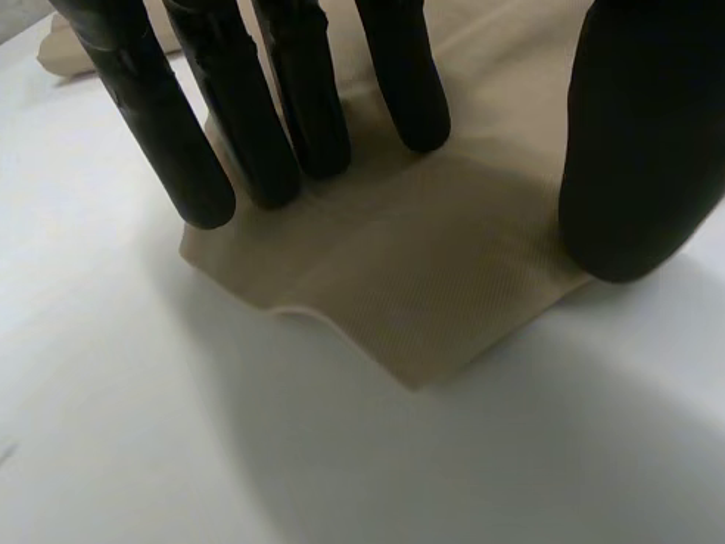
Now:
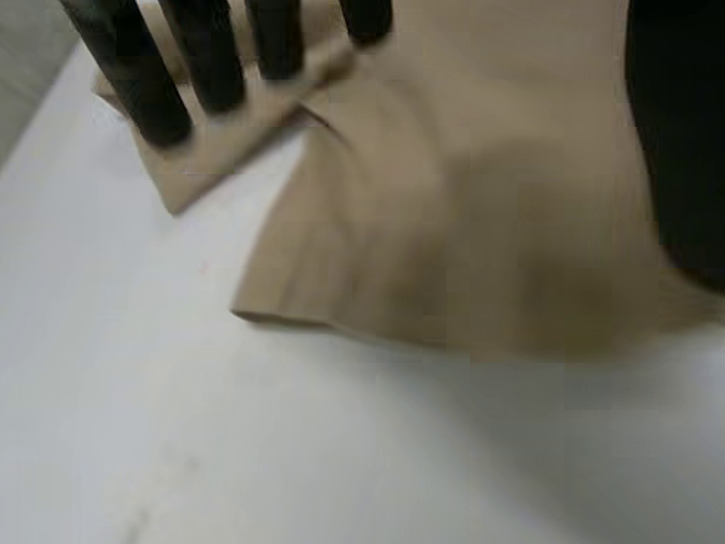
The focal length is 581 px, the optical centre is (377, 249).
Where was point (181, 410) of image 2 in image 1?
[57, 339]
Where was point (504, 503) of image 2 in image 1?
out of view
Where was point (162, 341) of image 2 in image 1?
[98, 222]
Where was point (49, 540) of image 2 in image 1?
out of view
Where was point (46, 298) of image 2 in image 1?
[4, 132]
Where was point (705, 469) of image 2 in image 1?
out of view
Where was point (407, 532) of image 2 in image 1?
out of view
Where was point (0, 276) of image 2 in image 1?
out of view
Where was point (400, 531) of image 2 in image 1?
out of view
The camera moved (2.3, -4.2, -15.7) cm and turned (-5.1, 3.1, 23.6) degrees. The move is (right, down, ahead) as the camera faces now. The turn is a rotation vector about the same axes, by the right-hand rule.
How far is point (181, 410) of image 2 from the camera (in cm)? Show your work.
Match in image 1: (57, 339)
Lens distortion: small
Corrected for the turn = (57, 339) rotated by (5.1, -3.1, -23.6) degrees = (76, 418)
Shift in x = 76 - 181 = -105 px
Pixels from centre = 76 - 377 = -301 px
Depth = (focal length · move right - pixels from centre · move ahead) / shift = (581 · 2.3 - (-301) · (-15.7)) / (-105) = (1336.3 - 4725.7) / (-105) = -3389.4 / (-105) = 32.3 cm
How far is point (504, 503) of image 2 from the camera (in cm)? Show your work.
Match in image 1: out of view, so can't triangulate
Depth by eye ≈ 21.0 cm
